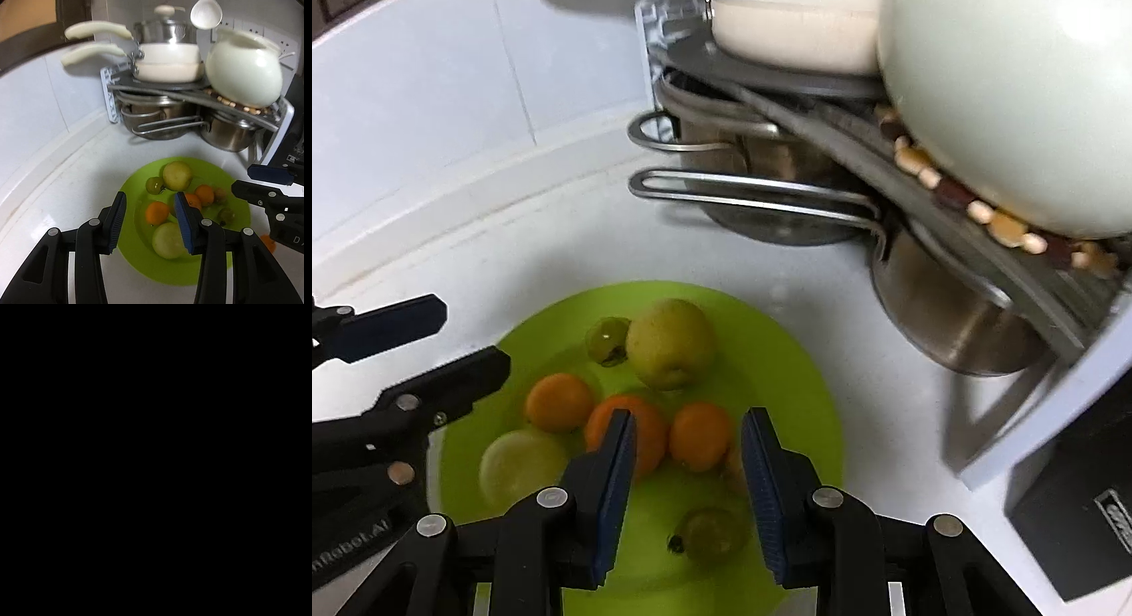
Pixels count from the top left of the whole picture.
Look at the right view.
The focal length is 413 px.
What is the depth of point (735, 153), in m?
0.255
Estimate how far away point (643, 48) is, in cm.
31.9
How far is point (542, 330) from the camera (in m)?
0.257
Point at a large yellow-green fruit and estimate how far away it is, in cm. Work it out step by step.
Pixel: (671, 343)
Opposite edges: (633, 371), (707, 318)
Size in the image = sqrt((707 - 633)**2 + (371 - 318)**2) = 91 px
Actual size ~ 4.8 cm
Depth = focal length * actual size / size in the image = 413 * 4.8 / 91 = 21.8 cm
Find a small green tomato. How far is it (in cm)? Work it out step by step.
Pixel: (606, 338)
Opposite edges: (604, 366), (610, 316)
Size in the image = sqrt((610 - 604)**2 + (366 - 316)**2) = 50 px
Actual size ~ 2.9 cm
Depth = focal length * actual size / size in the image = 413 * 2.9 / 50 = 24.0 cm
